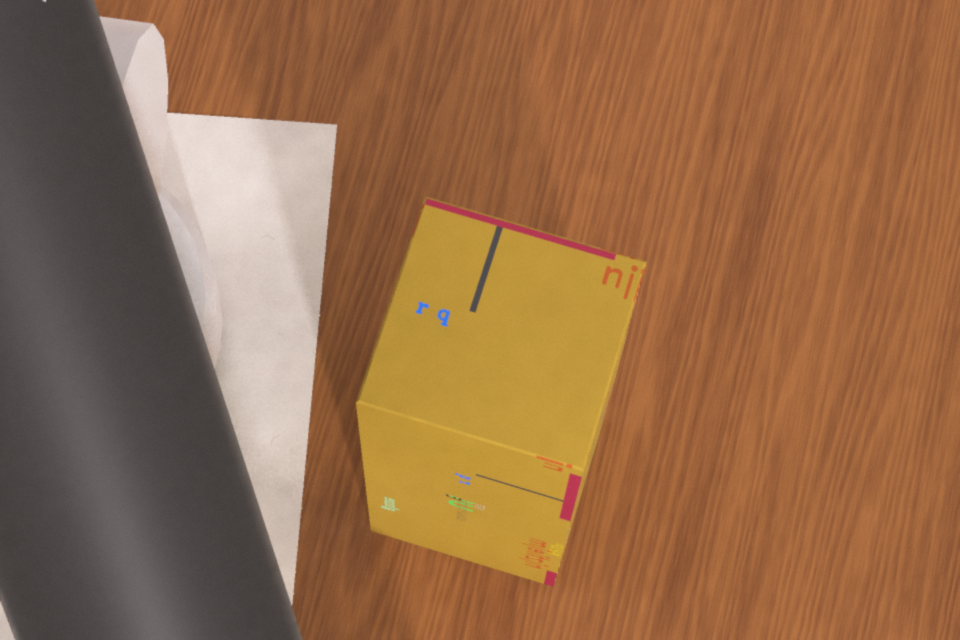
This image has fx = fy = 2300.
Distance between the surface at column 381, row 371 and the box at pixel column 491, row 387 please 3.5 centimeters
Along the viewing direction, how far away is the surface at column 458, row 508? 82.4 centimeters
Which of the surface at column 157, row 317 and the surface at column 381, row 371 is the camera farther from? the surface at column 381, row 371
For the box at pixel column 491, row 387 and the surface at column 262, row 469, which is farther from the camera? the surface at column 262, row 469
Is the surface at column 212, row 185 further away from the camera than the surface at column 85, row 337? yes
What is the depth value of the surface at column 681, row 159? 95.8 centimeters
